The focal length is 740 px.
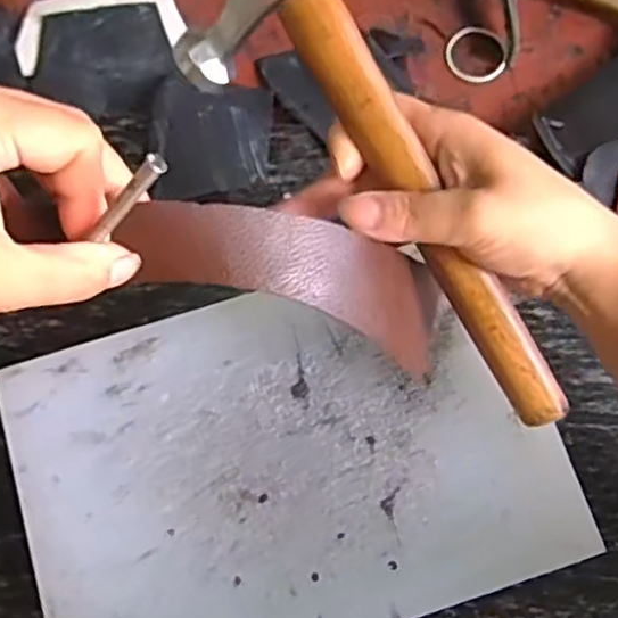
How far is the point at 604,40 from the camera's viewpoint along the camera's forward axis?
532 mm

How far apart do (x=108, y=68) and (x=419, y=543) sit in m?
0.387

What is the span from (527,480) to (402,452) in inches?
2.79

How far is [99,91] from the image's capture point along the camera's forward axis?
1.788 feet

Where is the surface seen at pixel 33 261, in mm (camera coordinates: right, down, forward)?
(-89, -14, 252)

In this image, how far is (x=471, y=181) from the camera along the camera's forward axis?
12.43 inches

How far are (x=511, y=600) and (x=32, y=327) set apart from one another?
333mm

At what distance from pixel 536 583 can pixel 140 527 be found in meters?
0.223

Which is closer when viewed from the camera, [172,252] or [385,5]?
[172,252]

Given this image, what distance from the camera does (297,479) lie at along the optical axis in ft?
1.316

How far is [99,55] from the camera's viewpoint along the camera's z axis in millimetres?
551

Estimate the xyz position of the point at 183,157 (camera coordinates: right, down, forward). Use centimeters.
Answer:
(-8.0, -9.7, 50.8)

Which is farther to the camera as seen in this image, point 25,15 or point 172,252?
point 25,15

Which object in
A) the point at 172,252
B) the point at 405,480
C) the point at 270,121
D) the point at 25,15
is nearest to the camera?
the point at 172,252

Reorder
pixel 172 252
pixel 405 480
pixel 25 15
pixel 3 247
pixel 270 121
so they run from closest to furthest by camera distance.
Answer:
pixel 3 247, pixel 172 252, pixel 405 480, pixel 270 121, pixel 25 15

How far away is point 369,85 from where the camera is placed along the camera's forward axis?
1.024 ft

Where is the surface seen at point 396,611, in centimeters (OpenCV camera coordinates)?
(4.7, 16.0, 37.3)

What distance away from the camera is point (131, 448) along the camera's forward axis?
16.30 inches

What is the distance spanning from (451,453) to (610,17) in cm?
34.1

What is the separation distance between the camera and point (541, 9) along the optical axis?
0.549 meters

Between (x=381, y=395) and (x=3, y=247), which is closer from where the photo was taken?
(x=3, y=247)

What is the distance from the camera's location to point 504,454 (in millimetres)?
400

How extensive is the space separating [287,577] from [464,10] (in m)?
0.419
